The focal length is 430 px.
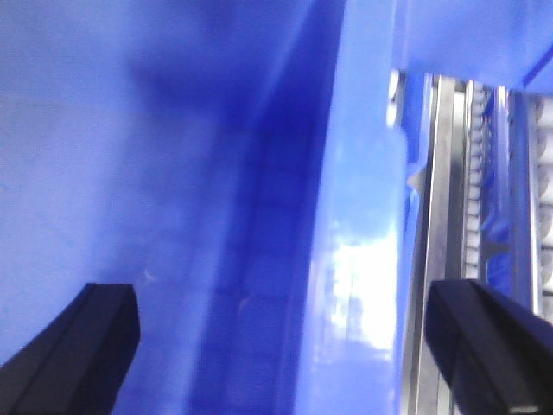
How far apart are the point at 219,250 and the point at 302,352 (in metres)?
0.18

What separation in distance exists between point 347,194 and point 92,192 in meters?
0.23

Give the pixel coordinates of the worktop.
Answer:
(449, 260)

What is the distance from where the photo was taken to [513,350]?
87 millimetres

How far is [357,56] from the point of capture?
13.8 centimetres

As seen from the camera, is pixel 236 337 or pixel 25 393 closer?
pixel 25 393

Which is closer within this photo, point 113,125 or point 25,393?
point 25,393

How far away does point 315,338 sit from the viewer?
0.10 m

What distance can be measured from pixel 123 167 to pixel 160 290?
0.09m

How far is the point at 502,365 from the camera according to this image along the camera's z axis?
83mm

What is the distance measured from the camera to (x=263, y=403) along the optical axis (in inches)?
9.71

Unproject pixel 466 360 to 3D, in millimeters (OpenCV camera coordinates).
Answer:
(40, 35, 91)

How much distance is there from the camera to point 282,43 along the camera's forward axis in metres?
0.24

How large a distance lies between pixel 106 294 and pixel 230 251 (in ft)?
0.58

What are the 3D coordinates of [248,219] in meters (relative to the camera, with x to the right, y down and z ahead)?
(-0.018, 0.018, 0.289)

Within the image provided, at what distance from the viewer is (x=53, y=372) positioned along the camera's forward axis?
7.9cm

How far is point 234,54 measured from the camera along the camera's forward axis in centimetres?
25.2
